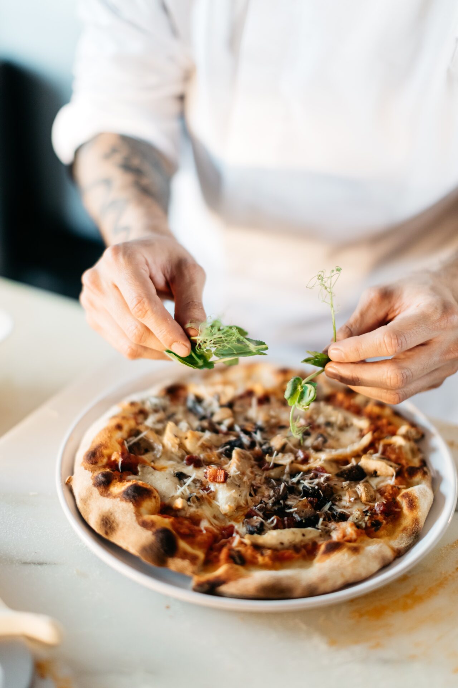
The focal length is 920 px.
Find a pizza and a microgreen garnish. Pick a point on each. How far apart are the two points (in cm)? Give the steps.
Pizza: at (254, 482), depth: about 72.0 cm
Microgreen garnish: at (316, 358), depth: about 71.6 cm
Difference across the image: about 10.8 cm
Depth difference = 72.0 - 71.6 = 0.4 cm
Total distance = sqrt(difference across the image^2 + depth difference^2) = sqrt(10.8^2 + 0.4^2) = 10.8 cm
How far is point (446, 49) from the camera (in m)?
0.831
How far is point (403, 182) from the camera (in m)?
0.912
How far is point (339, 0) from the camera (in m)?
0.852
